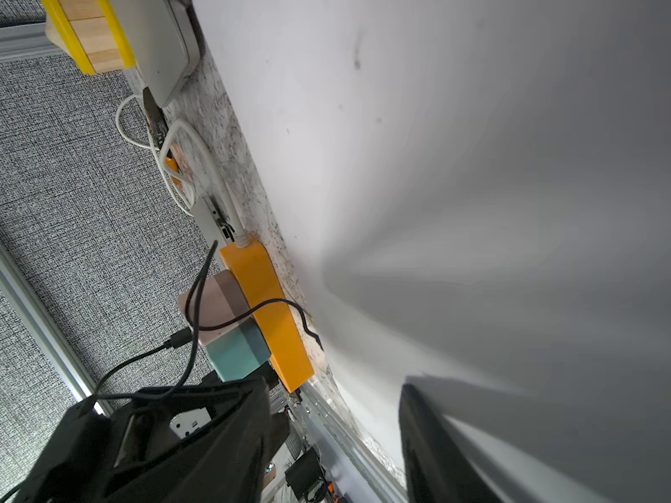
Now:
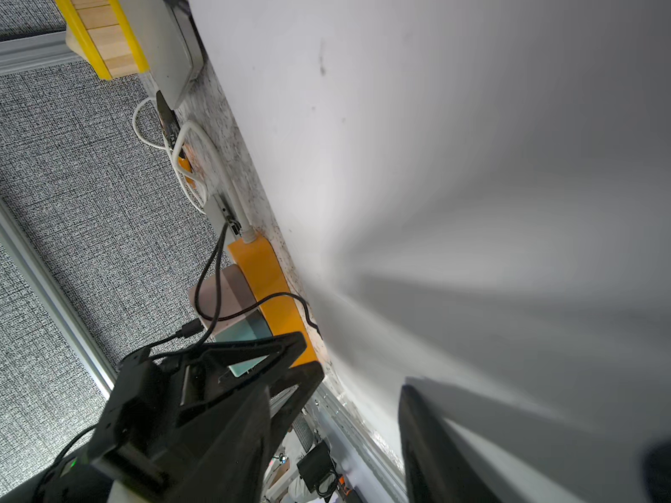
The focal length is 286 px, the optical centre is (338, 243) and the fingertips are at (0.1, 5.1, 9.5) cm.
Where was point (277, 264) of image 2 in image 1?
[272, 270]
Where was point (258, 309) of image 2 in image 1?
[252, 317]
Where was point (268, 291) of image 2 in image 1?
[262, 297]
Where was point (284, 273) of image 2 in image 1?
[279, 279]
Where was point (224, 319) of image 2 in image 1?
[215, 328]
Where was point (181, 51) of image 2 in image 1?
[176, 45]
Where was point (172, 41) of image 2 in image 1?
[166, 34]
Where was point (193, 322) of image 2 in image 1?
[182, 332]
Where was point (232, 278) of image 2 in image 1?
[225, 285]
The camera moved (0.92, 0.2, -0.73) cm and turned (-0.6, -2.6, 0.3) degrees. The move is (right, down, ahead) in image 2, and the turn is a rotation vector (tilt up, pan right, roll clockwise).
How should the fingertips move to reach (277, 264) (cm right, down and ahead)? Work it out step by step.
Match in image 1: (272, 270)
Lens distortion: small
Without the rotation = (272, 270) rotated by (0.6, 2.6, -0.3) degrees = (286, 267)
Parallax in x = 286 - 277 = 9 px, too small to triangulate
Depth by eye ~ 26.9 cm
Right of the camera ~ -5.7 cm
Down from the camera ~ 1.8 cm
Offset = (right, down, depth) - fingertips = (-5.7, 1.8, 26.9) - (0.1, 5.1, 9.5) = (-5.8, -3.3, 17.4) cm
Is that point where the fingertips would close? no
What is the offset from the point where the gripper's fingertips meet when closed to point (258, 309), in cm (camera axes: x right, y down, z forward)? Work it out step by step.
Match in image 1: (252, 317)
Lens distortion: small
Without the rotation = (252, 317) rotated by (0.6, 2.6, -0.3) degrees = (267, 313)
Parallax in x = 267 - 258 = 9 px, too small to triangulate
Depth by eye ~ 27.3 cm
Right of the camera ~ -7.6 cm
Down from the camera ~ 5.9 cm
Offset = (right, down, depth) - fingertips = (-7.6, 5.9, 27.3) - (0.1, 5.1, 9.5) = (-7.7, 0.8, 17.8) cm
Is that point where the fingertips would close? no
